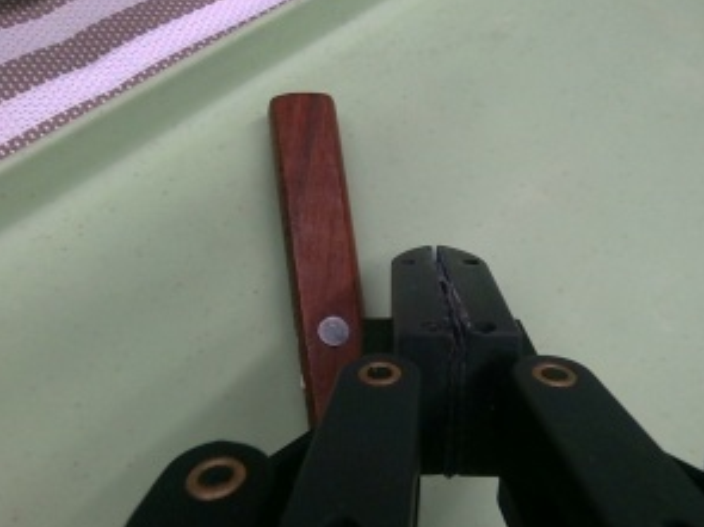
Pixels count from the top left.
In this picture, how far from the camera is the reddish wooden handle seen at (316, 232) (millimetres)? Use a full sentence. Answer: Along the camera's viewing axis, the reddish wooden handle seen at (316, 232) is 118 mm out.
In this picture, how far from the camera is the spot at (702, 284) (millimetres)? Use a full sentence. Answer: Along the camera's viewing axis, the spot at (702, 284) is 128 mm out.
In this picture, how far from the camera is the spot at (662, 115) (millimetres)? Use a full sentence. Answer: Along the camera's viewing axis, the spot at (662, 115) is 151 mm out.
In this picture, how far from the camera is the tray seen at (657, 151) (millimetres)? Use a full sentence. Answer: Along the camera's viewing axis, the tray seen at (657, 151) is 145 mm out.
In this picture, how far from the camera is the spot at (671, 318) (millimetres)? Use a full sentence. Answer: Along the camera's viewing axis, the spot at (671, 318) is 123 mm out.
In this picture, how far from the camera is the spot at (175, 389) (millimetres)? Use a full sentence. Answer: Along the camera's viewing axis, the spot at (175, 389) is 109 mm out.
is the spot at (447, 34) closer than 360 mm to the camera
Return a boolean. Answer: True
